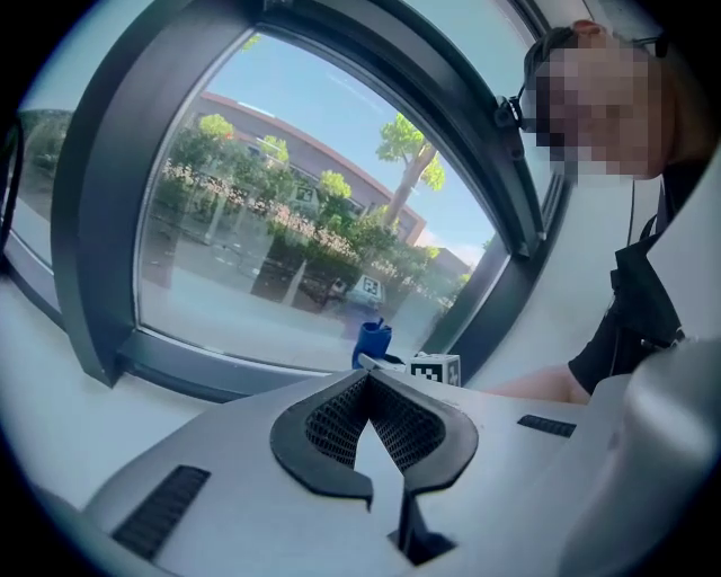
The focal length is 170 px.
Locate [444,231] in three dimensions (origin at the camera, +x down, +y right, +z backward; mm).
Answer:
(-144, 202, -401)

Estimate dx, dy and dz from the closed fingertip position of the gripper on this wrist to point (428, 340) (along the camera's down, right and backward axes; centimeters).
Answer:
(16.1, 24.7, -53.7)

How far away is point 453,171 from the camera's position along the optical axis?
313 mm

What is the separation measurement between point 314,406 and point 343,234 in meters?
0.31

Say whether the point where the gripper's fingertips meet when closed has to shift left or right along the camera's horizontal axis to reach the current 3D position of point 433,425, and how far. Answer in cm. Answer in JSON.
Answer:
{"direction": "right", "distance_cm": 2.0}

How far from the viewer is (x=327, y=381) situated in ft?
0.29

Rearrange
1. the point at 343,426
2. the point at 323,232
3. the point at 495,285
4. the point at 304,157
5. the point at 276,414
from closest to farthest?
the point at 276,414, the point at 343,426, the point at 304,157, the point at 323,232, the point at 495,285

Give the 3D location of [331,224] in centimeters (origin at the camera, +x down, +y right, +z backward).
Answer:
(-12.0, -6.4, -31.0)

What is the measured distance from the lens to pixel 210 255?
255 millimetres

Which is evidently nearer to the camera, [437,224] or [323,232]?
[323,232]

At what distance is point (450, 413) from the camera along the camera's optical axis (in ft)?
0.18

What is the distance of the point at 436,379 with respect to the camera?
230mm

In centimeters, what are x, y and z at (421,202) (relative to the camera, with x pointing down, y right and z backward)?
(-18.6, 12.3, -33.9)

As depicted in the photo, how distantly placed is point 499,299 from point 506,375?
0.27m

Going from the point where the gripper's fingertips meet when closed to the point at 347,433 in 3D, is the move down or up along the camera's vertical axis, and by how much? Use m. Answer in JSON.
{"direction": "down", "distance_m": 0.030}

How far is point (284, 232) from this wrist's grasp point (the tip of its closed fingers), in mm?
285

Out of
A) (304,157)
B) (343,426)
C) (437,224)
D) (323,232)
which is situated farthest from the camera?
(437,224)

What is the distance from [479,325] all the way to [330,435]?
0.66 m

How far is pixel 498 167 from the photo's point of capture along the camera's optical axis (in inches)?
9.36

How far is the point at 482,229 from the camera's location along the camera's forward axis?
441 mm

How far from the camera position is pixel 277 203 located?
255mm

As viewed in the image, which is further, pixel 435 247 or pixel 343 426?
pixel 435 247

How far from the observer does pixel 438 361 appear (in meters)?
0.24

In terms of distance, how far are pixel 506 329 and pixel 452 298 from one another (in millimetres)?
230

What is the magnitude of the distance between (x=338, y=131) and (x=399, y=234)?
0.23 metres

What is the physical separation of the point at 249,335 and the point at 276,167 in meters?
0.37

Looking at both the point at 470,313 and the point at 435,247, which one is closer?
the point at 435,247
